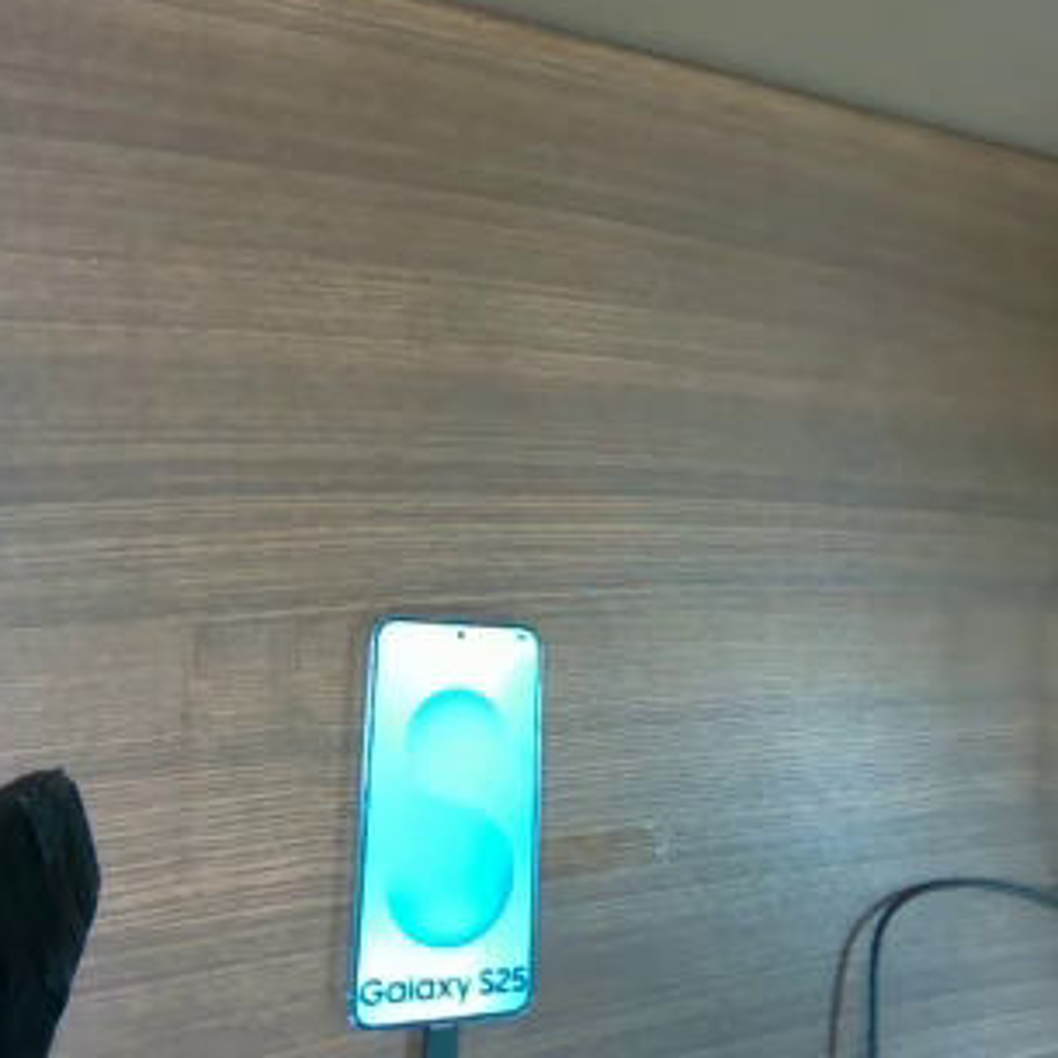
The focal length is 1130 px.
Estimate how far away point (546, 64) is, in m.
0.547
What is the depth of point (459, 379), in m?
0.484
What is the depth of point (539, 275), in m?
0.517
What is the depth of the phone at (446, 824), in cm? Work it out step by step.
Physical size ≈ 6.7 cm
Opposite edges: (361, 821), (535, 828)
Apparent size = sqrt((535 - 361)^2 + (828 - 821)^2) = 174 px
Depth = focal length * physical size / apparent size = 1130 * 6.7 / 174 = 43.5 cm
